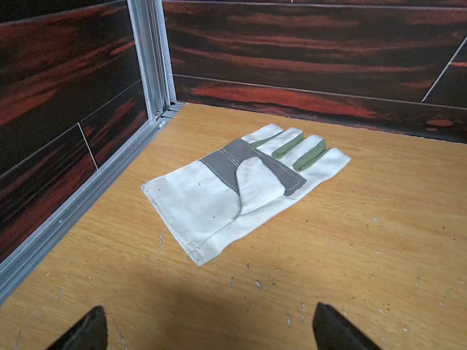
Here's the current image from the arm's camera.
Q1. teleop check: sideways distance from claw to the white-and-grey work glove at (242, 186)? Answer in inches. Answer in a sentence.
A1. Measured sideways from the fingers, the position of the white-and-grey work glove at (242, 186) is 1.7 inches to the right.

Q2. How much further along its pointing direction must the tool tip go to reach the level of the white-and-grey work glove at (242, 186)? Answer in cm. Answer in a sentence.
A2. For the fingertips to be even with the white-and-grey work glove at (242, 186), the arm must advance 16.9 centimetres.

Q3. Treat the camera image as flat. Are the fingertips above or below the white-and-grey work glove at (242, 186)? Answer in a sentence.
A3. The fingertips appear below the white-and-grey work glove at (242, 186) in the camera image.

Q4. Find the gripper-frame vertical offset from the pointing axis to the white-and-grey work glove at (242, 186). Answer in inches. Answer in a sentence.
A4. The up/down move of the end effector in its own frame that lines it up with the white-and-grey work glove at (242, 186) is 0.8 inches down.

